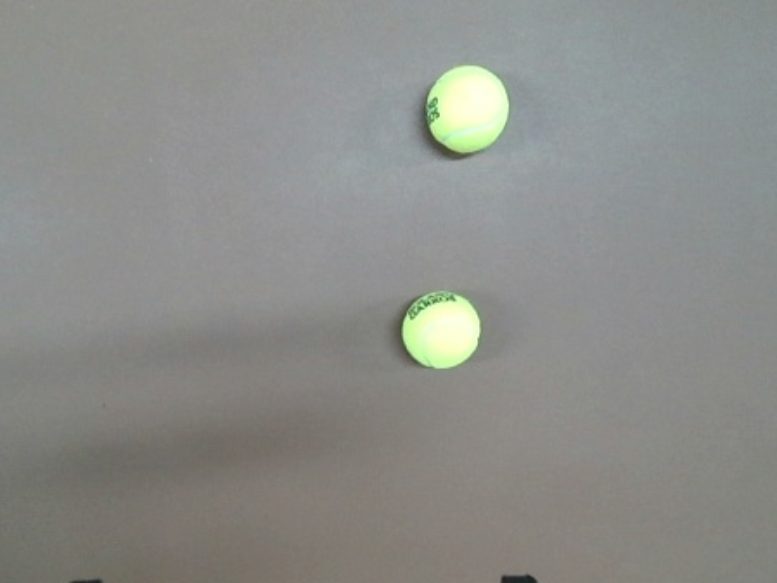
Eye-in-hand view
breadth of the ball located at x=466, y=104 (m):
0.07
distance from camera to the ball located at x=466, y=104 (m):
0.54
